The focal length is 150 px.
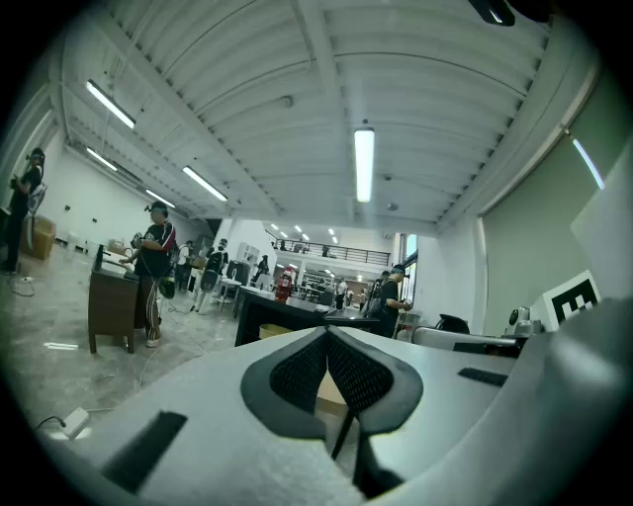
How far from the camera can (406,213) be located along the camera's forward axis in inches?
109.61

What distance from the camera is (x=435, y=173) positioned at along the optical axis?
1634 millimetres

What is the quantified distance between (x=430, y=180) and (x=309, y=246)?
3.875 m

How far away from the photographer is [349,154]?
1739mm

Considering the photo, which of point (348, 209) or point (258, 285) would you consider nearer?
point (348, 209)

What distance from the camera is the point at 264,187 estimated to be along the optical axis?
2.869 m

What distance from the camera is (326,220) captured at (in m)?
3.395

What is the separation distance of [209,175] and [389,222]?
4071 millimetres

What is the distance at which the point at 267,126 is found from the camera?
4.897ft

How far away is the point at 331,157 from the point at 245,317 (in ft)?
6.986

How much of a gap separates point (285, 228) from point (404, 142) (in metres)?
4.037

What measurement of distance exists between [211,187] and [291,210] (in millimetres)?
1912

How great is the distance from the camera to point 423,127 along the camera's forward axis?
1.112 meters

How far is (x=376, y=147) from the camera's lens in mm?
1566

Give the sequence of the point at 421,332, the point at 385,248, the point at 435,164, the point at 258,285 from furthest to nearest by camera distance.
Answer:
the point at 385,248, the point at 258,285, the point at 435,164, the point at 421,332

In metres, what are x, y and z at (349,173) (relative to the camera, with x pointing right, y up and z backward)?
(0.443, 1.169, -2.041)

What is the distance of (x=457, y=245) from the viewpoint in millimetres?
2059

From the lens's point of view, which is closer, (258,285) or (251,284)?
(258,285)

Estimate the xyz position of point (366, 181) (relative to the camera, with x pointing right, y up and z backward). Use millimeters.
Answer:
(597, 907, -1759)

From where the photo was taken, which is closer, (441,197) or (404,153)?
(404,153)

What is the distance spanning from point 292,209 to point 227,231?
2176 millimetres

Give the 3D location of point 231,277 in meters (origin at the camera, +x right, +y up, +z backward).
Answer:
(-2.346, -0.675, -3.630)

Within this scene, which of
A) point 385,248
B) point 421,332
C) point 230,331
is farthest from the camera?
point 385,248
